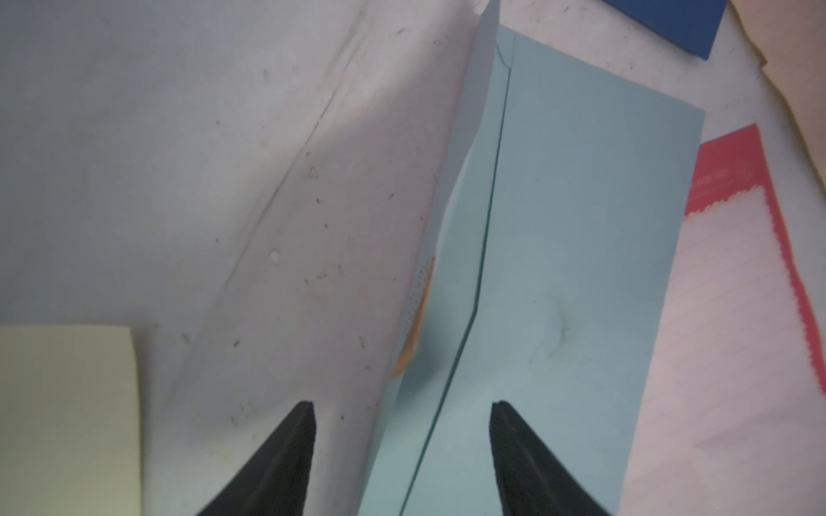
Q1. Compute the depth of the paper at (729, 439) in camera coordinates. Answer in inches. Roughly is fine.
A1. The depth is 6 inches.

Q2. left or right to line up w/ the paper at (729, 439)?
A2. Right, as far as I can tell.

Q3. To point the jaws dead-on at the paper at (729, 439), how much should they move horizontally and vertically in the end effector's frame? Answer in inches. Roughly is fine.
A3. You'd move 6 inches to the right and 2 inches down.

